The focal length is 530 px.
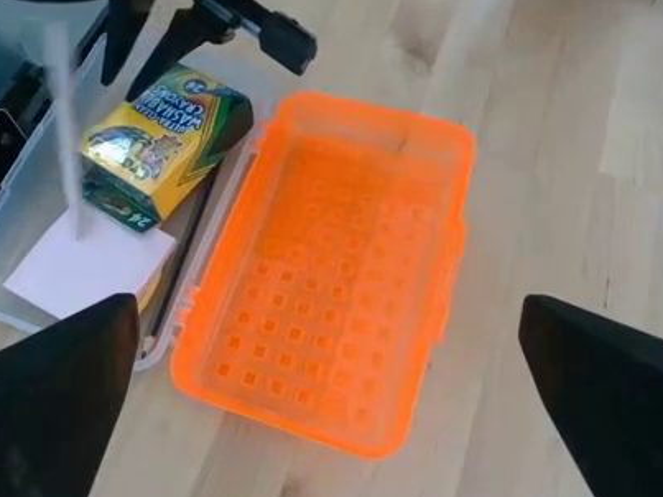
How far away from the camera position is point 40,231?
0.335 meters

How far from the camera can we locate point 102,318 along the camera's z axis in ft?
0.304

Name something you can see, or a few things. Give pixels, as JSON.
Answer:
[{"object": "clear case", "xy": [0, 262]}]

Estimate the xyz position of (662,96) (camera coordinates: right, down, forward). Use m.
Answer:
(0.271, -0.126, 0.463)

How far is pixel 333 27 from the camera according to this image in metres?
0.443

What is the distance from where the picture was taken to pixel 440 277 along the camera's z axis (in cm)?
36.3

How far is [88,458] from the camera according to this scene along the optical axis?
0.090 m

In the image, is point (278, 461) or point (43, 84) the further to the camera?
point (43, 84)

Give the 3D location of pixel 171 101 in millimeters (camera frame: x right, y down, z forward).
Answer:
(-105, -97, 339)

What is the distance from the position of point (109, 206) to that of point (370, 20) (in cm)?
27.2

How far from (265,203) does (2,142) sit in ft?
0.566

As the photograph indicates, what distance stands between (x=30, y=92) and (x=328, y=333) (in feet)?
0.841

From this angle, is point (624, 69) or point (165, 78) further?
point (624, 69)

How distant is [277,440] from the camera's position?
0.313m

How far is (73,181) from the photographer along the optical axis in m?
0.322

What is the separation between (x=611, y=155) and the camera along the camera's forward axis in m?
0.430

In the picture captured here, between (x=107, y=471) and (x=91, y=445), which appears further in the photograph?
(x=107, y=471)

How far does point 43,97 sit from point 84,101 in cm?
2.9
